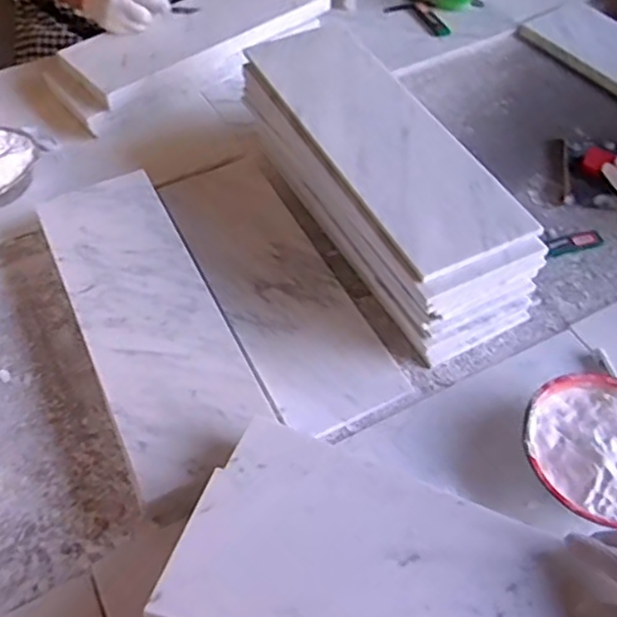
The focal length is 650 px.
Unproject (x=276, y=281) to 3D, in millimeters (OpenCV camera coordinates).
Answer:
(-42, -35, 849)

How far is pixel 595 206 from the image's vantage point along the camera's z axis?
0.932 meters

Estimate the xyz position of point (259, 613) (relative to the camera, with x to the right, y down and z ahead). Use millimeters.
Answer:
(-36, 226, 481)

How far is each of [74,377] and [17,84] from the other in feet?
1.935

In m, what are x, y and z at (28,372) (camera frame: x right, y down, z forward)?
(-0.337, 0.078, 0.784)

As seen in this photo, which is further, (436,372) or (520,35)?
(520,35)

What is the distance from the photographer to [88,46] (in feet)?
3.504

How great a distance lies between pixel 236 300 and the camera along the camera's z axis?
0.831 meters

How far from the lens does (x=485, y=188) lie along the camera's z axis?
2.377 ft

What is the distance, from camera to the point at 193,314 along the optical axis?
761 millimetres

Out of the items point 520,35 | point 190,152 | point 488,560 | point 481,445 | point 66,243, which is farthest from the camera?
point 520,35

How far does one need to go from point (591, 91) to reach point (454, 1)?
324 mm

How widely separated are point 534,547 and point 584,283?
41.3 cm

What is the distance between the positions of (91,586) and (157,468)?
0.414 feet

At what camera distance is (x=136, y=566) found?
0.641 metres

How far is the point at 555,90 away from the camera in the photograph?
1.116 m

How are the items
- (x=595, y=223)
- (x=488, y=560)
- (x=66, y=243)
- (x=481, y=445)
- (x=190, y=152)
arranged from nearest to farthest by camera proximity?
(x=488, y=560) → (x=481, y=445) → (x=66, y=243) → (x=595, y=223) → (x=190, y=152)

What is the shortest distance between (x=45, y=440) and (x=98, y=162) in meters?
0.463

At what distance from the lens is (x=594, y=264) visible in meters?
0.872

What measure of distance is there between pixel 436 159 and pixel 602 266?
29.0 cm

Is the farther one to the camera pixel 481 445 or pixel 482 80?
pixel 482 80

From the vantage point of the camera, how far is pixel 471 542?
21.95 inches

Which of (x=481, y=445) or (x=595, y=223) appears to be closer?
(x=481, y=445)
